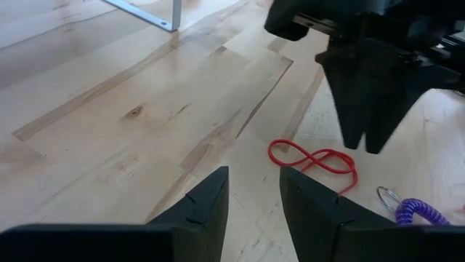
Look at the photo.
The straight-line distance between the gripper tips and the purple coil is 154 mm.
